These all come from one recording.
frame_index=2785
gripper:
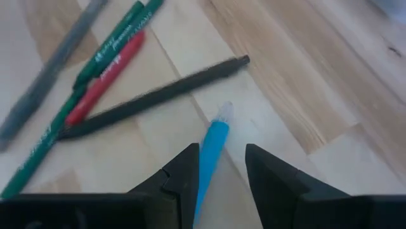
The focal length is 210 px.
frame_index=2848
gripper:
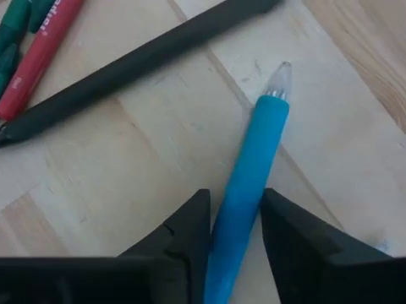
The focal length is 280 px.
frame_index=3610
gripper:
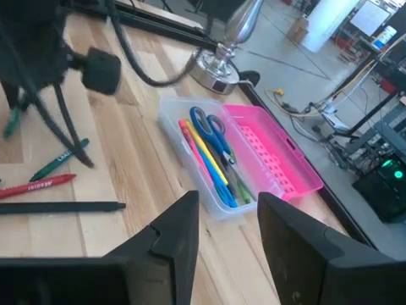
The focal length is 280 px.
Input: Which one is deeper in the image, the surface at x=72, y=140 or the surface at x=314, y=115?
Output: surface at x=314, y=115
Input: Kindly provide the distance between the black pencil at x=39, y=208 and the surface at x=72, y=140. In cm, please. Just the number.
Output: 9.6
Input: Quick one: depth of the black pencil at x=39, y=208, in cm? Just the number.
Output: 25.9
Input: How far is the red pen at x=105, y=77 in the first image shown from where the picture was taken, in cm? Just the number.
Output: 15.1
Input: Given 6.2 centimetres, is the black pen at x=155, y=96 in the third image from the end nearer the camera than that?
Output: No
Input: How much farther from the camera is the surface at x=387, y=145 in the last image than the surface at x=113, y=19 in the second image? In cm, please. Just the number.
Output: 257.3
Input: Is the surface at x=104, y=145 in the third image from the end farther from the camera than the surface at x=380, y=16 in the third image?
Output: No
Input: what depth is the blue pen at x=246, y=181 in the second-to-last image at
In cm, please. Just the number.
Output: 9.2
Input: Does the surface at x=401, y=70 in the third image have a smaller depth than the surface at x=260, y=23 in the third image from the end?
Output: No
